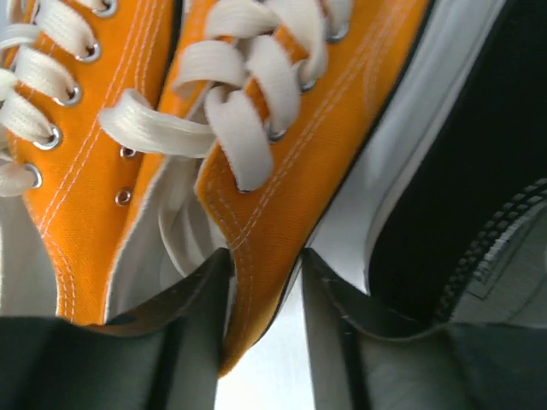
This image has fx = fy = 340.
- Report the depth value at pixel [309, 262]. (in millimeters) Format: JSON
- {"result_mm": 119}
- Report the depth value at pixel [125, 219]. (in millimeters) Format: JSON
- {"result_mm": 130}
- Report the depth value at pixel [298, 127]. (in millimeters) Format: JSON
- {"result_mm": 100}
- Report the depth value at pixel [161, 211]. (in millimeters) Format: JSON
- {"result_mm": 126}
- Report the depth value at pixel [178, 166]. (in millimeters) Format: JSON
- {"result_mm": 118}
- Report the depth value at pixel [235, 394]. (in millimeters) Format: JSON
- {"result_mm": 199}
